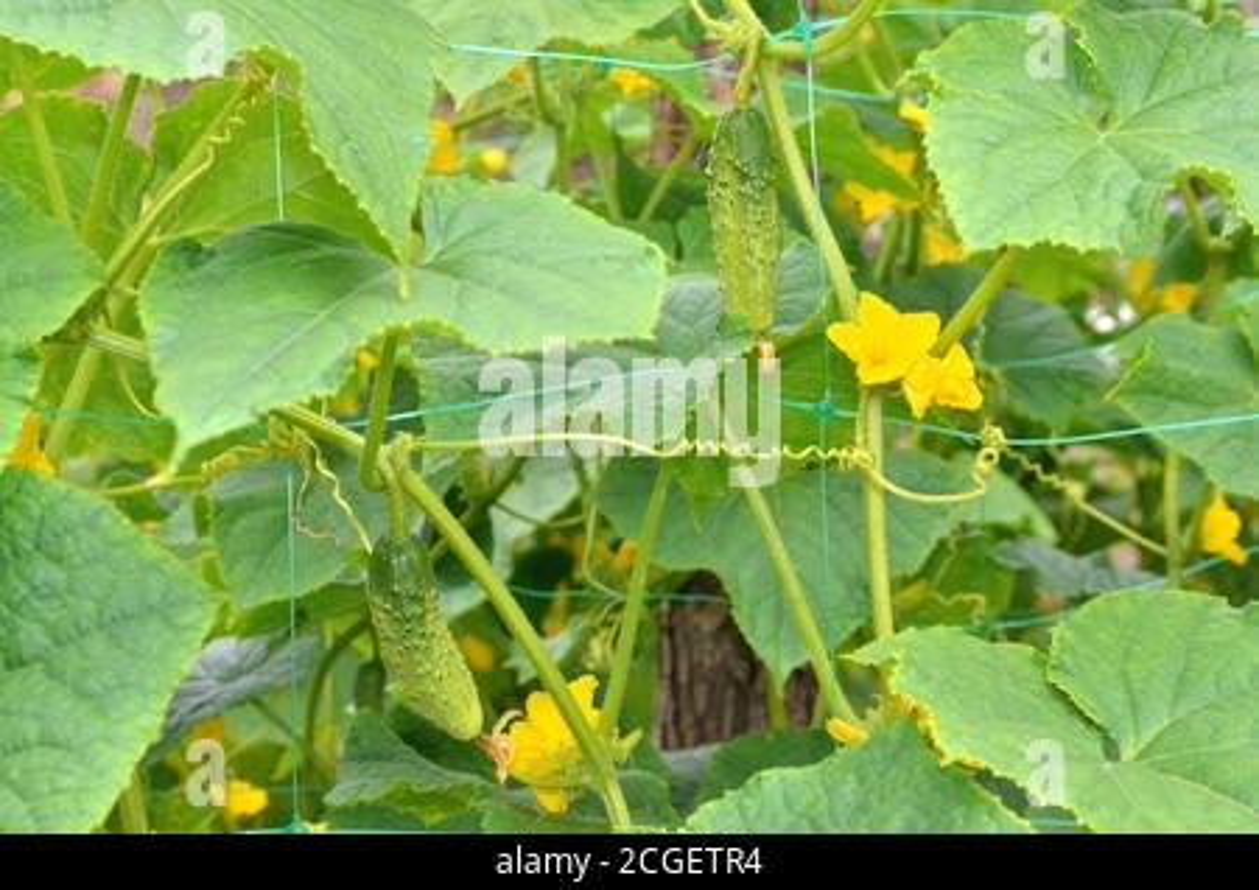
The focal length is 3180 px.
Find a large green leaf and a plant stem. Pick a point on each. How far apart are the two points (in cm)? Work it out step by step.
Large green leaf: at (351, 298), depth ~ 107.3 cm
Plant stem: at (138, 261), depth ~ 123.0 cm
Offset across the image ~ 9.8 cm
Depth offset = 123.0 - 107.3 = 15.7 cm
Distance = sqrt(offset across the image**2 + depth offset**2) = sqrt(9.8**2 + 15.7**2) = 18.5 cm
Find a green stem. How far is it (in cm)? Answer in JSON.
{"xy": [521, 639], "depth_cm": 118.9}
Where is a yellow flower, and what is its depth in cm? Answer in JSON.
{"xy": [552, 745], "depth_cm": 125.6}
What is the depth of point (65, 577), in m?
1.036
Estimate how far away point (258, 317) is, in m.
1.062
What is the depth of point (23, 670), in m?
1.023
